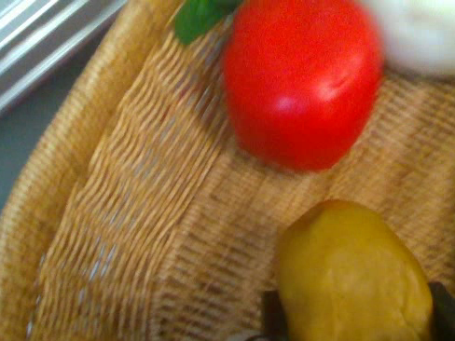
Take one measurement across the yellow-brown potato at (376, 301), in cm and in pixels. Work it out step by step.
Physical span ≈ 4.2 cm
Edges: (284, 314), (431, 294)
Apparent span = √((431 − 284)² + (314 − 294)²) = 148 px
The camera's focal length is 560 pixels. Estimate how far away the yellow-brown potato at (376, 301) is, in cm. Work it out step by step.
Depth = focal length × physical span / apparent span = 560 × 4.2 / 148 = 15.9 cm
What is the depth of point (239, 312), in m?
0.26
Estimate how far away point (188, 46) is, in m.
0.27
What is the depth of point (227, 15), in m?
0.28
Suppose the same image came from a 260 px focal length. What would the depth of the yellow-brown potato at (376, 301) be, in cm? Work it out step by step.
Depth = focal length × physical span / apparent span = 260 × 4.2 / 148 = 7.4 cm
